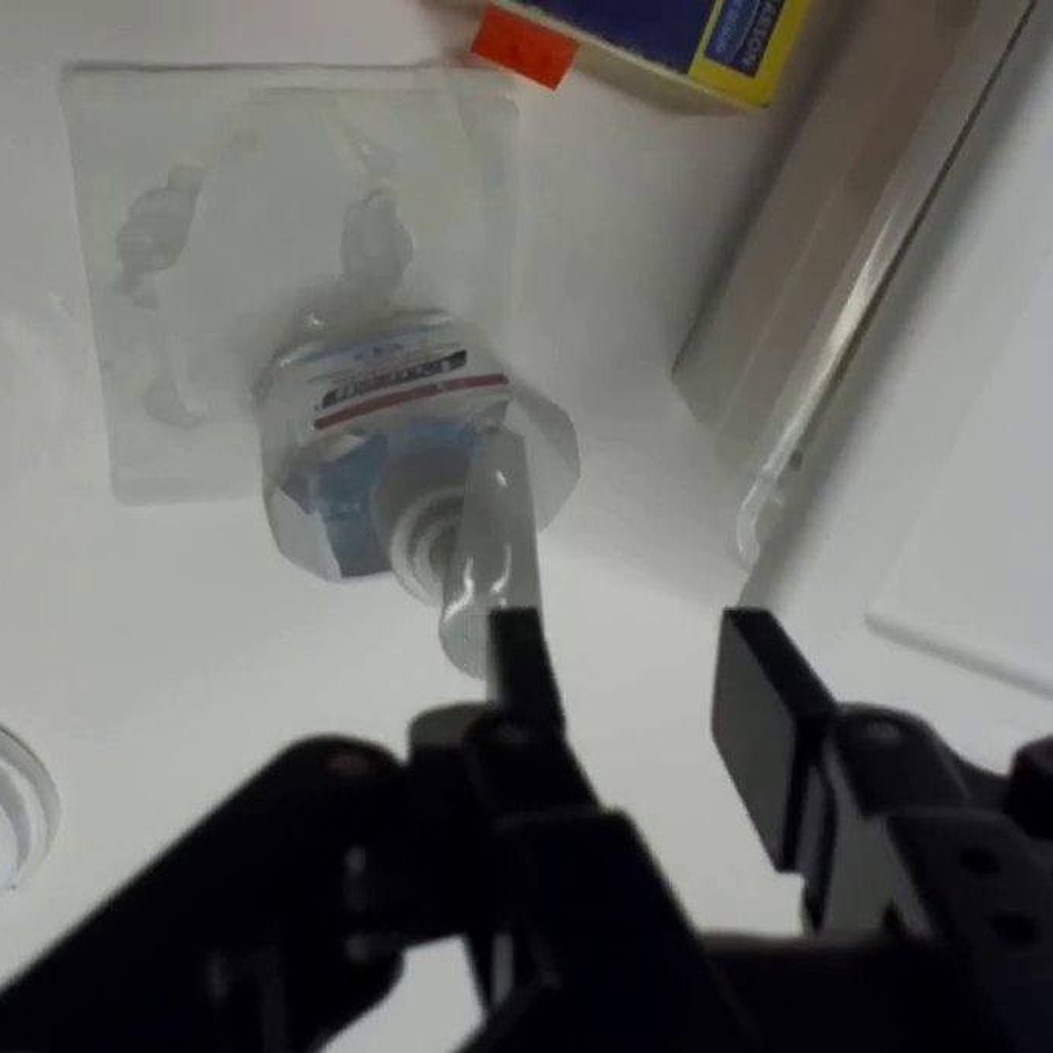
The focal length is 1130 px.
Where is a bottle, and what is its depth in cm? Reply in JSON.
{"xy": [418, 452], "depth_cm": 24.6}
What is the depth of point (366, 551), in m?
0.258
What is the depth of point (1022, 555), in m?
0.267
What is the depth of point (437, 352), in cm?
29.1
